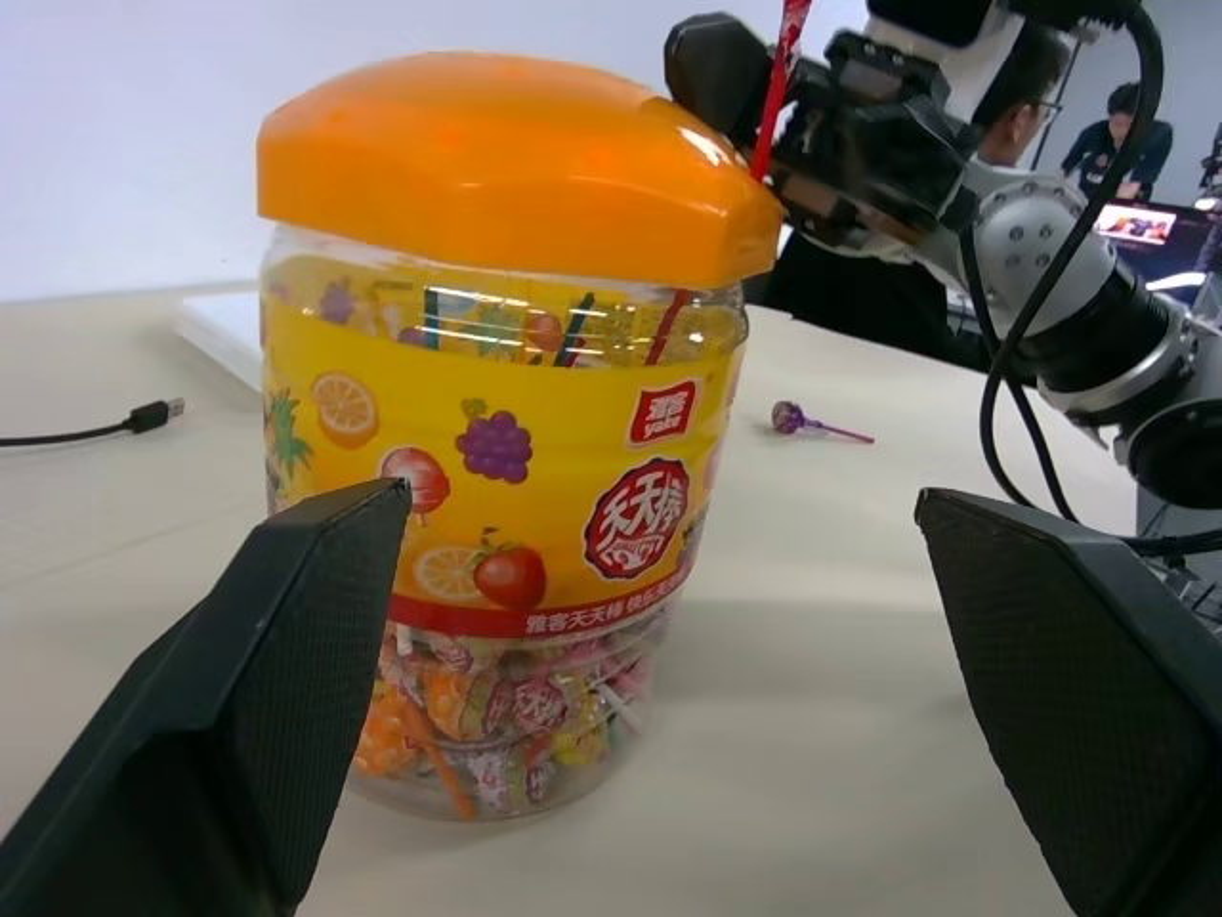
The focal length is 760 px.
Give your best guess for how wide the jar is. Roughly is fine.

Roughly 120 mm.

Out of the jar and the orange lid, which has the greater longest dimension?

The jar.

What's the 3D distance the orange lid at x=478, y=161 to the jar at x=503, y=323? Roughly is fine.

Roughly 33 mm.

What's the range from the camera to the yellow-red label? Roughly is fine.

Roughly 179 mm.

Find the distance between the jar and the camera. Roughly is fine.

Roughly 161 mm.

